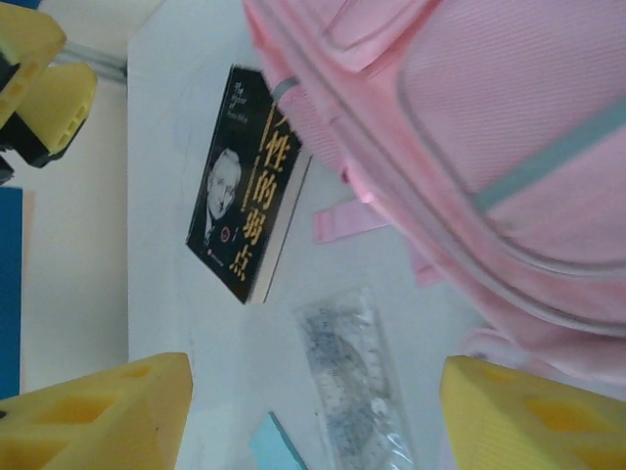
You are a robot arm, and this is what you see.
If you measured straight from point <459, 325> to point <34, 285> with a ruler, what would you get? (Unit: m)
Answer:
I get 0.618 meters.
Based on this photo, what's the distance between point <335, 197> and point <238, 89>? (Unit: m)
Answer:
Roughly 0.172 meters in a straight line.
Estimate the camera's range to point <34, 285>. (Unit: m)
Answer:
It's roughly 0.581 meters from the lens.
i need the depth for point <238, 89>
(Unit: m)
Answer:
0.397 meters, roughly.
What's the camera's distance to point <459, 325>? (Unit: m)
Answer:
Around 0.242 meters.
